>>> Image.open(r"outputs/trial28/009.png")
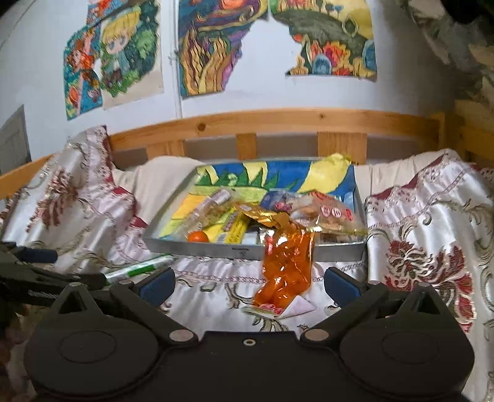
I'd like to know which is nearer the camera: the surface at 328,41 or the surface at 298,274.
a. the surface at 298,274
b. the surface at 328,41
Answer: a.
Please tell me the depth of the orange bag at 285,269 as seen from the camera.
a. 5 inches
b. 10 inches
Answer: b.
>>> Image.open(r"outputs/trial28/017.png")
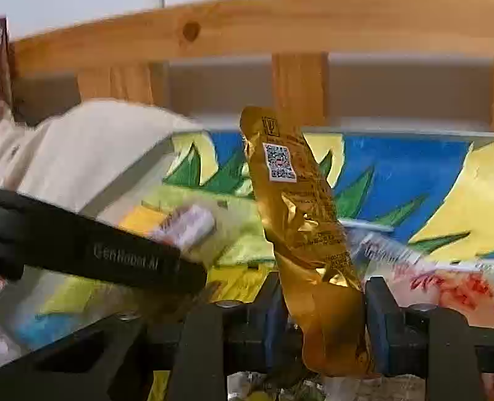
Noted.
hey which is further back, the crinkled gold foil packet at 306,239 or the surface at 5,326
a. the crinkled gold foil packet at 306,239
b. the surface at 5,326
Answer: b.
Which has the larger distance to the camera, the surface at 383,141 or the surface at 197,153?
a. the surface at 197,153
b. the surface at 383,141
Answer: a.
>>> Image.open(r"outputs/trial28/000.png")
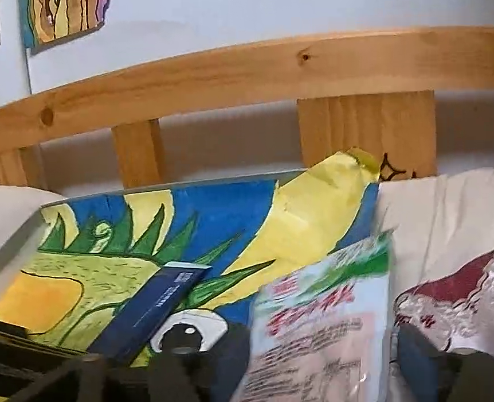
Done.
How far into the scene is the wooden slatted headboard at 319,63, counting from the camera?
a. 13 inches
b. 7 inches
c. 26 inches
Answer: a.
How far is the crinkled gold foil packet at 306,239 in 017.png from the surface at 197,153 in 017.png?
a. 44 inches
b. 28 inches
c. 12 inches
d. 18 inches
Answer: c.
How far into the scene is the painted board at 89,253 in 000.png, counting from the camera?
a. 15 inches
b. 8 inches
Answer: a.
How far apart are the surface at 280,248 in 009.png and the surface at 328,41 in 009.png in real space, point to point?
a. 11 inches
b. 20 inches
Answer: b.
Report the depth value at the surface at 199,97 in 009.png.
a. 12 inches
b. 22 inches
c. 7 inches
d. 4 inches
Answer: b.
